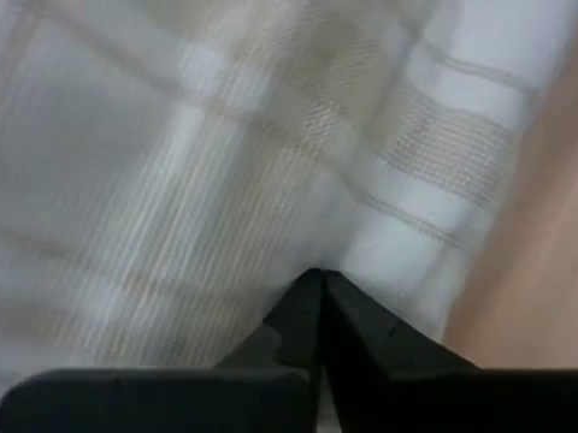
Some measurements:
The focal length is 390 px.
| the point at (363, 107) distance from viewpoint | 11.3cm |
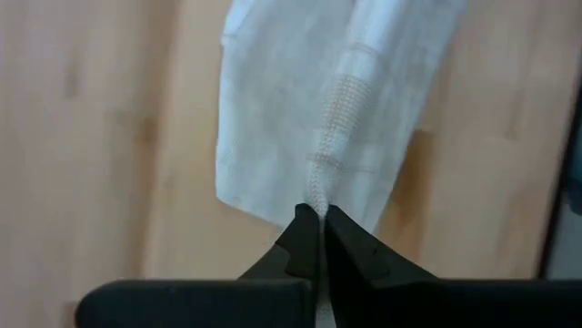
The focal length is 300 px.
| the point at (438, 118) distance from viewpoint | 26.4cm |
